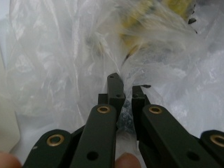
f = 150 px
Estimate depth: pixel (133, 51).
In camera coordinates, pixel (133, 51) has a depth of 11.1 cm.

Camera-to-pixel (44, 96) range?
The distance from the camera to pixel (44, 96) is 11.5 cm.

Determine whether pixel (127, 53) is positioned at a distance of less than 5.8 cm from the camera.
no

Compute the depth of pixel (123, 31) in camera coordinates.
The depth at pixel (123, 31) is 11.4 cm.

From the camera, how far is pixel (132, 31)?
The estimated depth of pixel (132, 31) from the camera is 11.3 cm.

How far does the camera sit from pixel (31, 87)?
The distance from the camera to pixel (31, 87) is 11.9 cm.

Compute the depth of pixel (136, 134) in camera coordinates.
Along the camera's viewing axis, pixel (136, 134) is 8.1 cm out.

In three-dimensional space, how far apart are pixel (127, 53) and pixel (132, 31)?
Pixel (132, 31) lies at a distance from pixel (127, 53) of about 1.8 cm.

